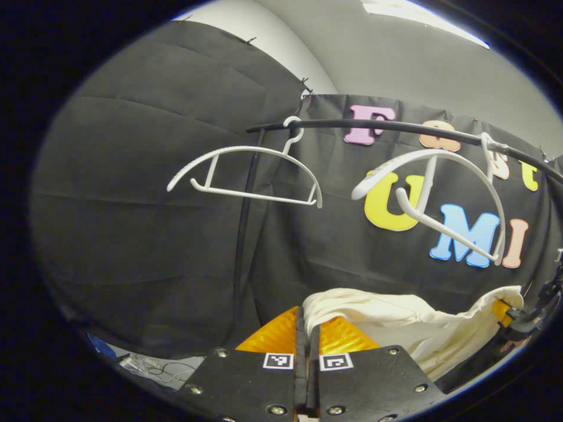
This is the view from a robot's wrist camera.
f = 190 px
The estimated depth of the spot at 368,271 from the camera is 74.4 cm.
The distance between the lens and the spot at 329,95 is 105.9 cm.
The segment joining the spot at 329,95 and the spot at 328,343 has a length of 143.9 cm.
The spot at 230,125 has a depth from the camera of 79.2 cm.
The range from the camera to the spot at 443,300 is 51.1 cm.
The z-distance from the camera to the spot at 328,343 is 8.0 cm.
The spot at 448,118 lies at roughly 64.9 cm from the camera.
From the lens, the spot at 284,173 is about 106.2 cm away.
